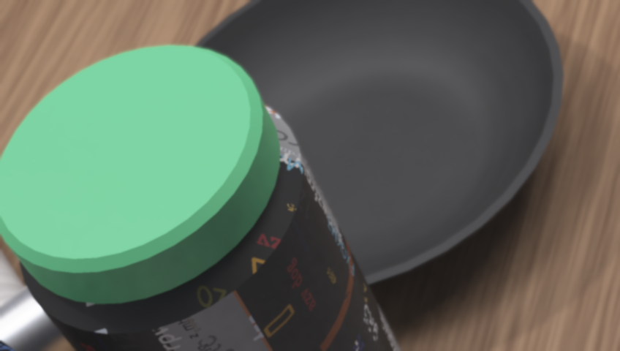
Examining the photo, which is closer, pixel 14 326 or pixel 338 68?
pixel 14 326

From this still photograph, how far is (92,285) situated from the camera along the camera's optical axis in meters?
0.295

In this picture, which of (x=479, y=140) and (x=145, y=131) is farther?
(x=479, y=140)

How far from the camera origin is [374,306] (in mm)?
357

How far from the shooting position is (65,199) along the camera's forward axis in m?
0.304

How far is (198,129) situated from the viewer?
305 mm

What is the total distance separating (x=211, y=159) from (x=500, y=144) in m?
0.177

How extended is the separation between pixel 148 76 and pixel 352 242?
0.149 metres

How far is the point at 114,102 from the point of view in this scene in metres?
0.319

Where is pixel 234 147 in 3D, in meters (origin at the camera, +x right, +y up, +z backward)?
(-0.015, 0.006, -0.298)

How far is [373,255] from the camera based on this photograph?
1.467ft

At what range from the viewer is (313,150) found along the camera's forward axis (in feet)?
1.592

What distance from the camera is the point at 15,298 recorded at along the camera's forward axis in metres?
0.455

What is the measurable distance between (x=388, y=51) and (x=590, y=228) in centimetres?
10.3

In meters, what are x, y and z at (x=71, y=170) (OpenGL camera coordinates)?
(-0.050, 0.001, -0.309)

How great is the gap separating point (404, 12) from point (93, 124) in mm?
202

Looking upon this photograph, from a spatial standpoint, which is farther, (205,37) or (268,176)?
(205,37)
